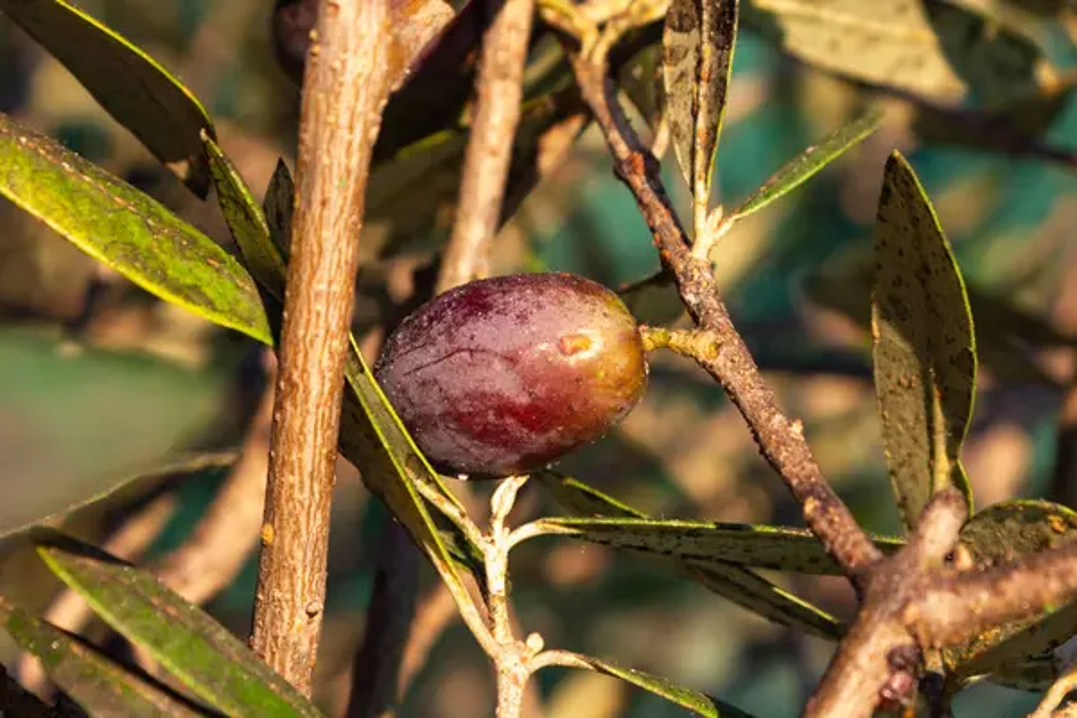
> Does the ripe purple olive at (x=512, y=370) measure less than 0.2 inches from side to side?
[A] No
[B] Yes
A
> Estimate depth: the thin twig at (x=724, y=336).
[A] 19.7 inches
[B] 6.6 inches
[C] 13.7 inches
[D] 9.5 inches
B
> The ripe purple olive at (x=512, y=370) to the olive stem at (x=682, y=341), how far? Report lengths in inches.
0.5 inches
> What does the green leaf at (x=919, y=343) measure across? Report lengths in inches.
0.3 inches
